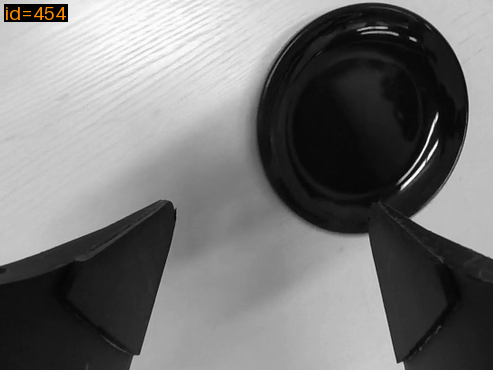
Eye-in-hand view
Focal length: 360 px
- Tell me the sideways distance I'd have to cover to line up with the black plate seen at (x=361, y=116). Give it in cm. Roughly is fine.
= right 6
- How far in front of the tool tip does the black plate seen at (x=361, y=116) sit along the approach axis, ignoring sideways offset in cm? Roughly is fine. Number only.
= 10
